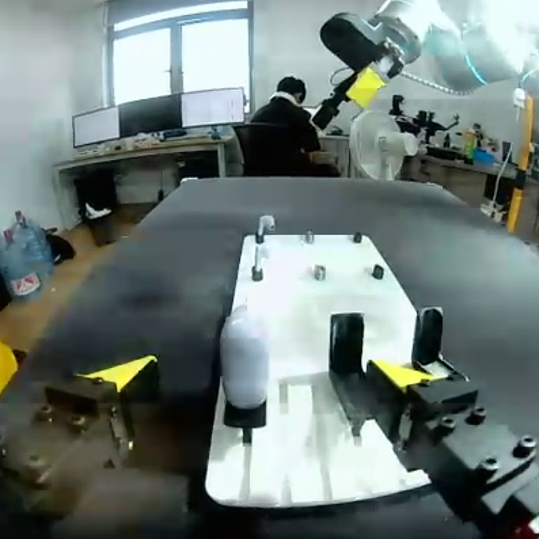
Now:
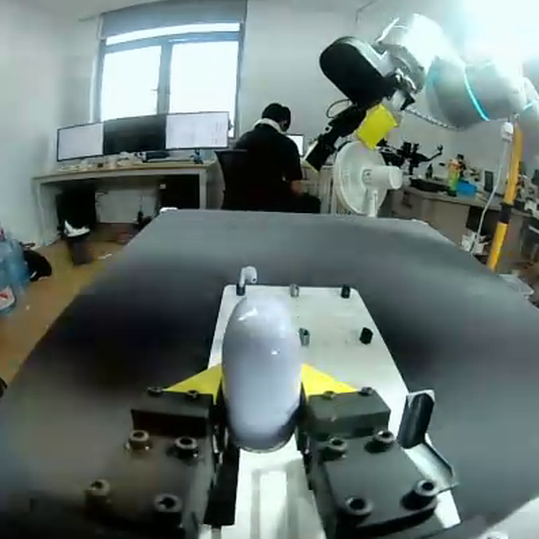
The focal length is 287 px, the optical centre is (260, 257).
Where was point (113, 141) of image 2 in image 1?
[129, 124]
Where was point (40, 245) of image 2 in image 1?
[62, 229]
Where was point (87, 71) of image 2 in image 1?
[97, 58]
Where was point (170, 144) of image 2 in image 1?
[187, 122]
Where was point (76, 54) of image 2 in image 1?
[85, 44]
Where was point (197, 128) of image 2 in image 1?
[213, 105]
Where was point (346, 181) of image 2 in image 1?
[363, 149]
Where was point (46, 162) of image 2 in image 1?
[63, 149]
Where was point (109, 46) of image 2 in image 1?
[117, 32]
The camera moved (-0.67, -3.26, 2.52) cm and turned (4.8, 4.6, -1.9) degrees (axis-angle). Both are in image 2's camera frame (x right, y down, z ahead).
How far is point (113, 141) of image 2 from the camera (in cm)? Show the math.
Match in image 1: (129, 124)
Lens distortion: too large to triangulate
Depth ~ 223.5 cm
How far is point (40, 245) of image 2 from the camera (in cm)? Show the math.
Match in image 1: (62, 229)
Lens distortion: too large to triangulate
Depth ~ 218.1 cm
